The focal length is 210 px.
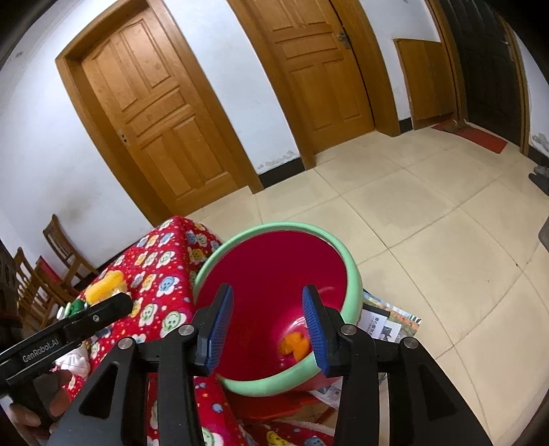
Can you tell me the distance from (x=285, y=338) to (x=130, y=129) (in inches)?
71.14

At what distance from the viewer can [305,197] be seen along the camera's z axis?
132.3cm

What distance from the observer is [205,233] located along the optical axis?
54.0 cm

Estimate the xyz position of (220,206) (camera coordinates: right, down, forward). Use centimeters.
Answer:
(-40.3, -23.3, 170.0)

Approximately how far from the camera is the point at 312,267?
33.3cm

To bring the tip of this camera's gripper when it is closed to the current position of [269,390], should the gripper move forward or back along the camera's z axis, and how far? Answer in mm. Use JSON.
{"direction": "forward", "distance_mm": 22}

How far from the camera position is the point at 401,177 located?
1.087 m

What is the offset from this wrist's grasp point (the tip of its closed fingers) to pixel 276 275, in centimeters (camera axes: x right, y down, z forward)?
(1.0, 3.6, 24.2)

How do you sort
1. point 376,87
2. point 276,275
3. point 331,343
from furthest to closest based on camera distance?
point 376,87 > point 276,275 > point 331,343

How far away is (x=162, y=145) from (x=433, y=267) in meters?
1.897

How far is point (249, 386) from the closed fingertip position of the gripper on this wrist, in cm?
10.9

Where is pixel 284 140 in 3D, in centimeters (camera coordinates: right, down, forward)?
(10.4, -67.7, 141.1)

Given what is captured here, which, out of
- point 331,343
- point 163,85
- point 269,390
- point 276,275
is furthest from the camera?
point 163,85

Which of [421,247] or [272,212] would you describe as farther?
[272,212]

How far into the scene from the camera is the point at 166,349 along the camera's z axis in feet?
0.210

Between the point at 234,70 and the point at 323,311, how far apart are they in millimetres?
1468

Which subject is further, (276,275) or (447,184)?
(447,184)

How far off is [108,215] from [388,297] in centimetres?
205.2

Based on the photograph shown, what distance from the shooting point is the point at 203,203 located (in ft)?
5.902

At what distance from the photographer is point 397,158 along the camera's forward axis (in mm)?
1242

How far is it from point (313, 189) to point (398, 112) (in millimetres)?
1105

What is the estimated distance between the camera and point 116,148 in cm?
125.0

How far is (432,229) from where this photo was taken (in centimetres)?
76.2

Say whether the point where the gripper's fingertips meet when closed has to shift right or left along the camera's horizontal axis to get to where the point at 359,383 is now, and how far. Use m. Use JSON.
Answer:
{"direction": "right", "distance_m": 0.027}

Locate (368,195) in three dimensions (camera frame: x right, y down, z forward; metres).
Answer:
(0.556, -0.224, 1.103)

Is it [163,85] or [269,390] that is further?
[163,85]

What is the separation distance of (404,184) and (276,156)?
0.903 m
